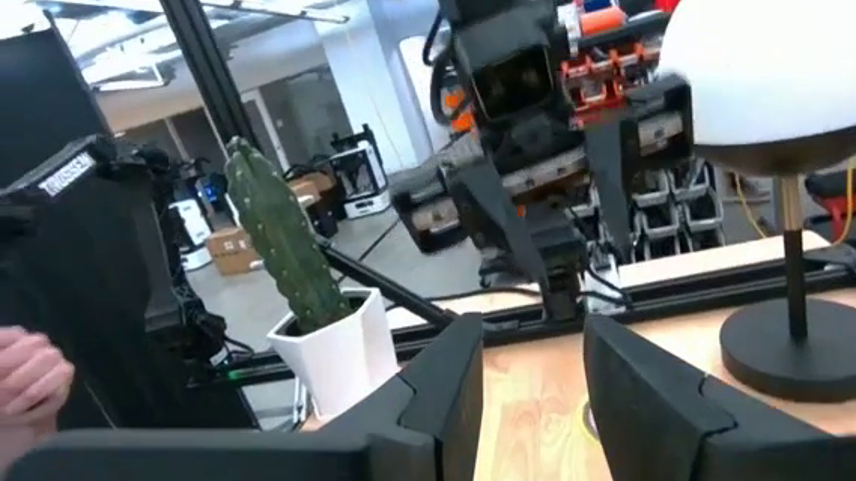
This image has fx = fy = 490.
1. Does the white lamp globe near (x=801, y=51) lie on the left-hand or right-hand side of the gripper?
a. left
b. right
b. right
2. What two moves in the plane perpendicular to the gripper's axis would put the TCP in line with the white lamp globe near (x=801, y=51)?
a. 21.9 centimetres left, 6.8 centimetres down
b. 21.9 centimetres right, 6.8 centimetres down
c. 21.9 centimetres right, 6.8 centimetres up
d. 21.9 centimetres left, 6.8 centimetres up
c. 21.9 centimetres right, 6.8 centimetres up
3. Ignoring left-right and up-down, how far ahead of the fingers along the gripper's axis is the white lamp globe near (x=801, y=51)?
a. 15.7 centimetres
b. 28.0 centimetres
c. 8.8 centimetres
b. 28.0 centimetres
